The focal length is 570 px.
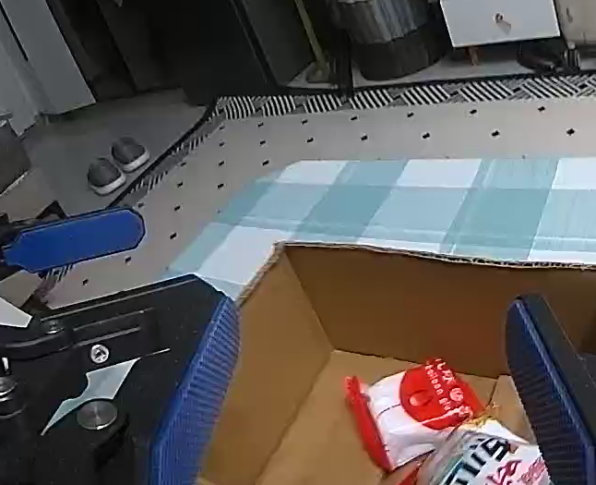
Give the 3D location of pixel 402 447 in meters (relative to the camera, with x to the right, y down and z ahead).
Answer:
(0.056, 0.117, 0.301)

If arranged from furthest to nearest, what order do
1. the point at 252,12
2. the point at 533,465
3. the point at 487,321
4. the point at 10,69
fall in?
the point at 10,69 → the point at 252,12 → the point at 487,321 → the point at 533,465

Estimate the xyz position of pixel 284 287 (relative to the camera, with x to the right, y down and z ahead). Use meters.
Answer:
(-0.009, 0.029, 0.363)

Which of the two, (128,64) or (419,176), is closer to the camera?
(419,176)

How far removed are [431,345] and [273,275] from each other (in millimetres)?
107

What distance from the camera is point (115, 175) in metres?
2.101

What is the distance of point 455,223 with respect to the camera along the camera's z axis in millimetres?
468

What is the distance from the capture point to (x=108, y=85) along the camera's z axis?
9.156 feet

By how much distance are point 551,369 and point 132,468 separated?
0.226 feet

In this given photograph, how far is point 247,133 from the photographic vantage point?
2014mm

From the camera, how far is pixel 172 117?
2.452 metres

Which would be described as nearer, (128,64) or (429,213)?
(429,213)

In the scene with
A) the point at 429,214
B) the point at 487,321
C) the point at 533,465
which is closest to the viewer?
the point at 533,465

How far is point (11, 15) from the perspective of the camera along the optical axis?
277.0cm

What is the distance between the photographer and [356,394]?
33.8 centimetres

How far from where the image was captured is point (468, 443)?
9.43 inches

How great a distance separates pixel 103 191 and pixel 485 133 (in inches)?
56.11

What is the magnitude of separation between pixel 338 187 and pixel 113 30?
2.258 meters

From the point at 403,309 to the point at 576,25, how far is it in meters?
1.515

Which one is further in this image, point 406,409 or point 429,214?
point 429,214

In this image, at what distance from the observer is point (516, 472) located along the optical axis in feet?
0.698

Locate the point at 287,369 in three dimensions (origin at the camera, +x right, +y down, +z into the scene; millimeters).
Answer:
(-8, 85, 370)

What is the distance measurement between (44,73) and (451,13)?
2395 millimetres
